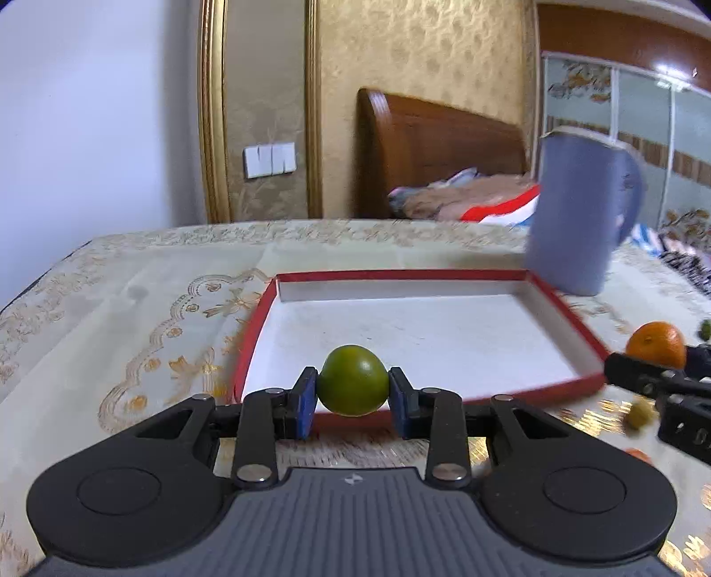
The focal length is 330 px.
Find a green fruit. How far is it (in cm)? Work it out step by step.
Location: (351, 383)
Opposite edges: (339, 414), (369, 351)
Size in pixels = sqrt((369 - 339)^2 + (414 - 351)^2) = 70 px
Actual size: about 3.1 cm
Distance = focal length * actual size / size in pixels = 330 * 3.1 / 70 = 14.6 cm
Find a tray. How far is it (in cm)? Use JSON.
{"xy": [477, 335], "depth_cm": 32.6}
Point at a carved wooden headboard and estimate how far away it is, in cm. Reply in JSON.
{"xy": [411, 141], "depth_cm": 128.7}
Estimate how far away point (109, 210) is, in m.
0.71
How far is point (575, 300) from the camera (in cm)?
39.6
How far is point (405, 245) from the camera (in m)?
0.55
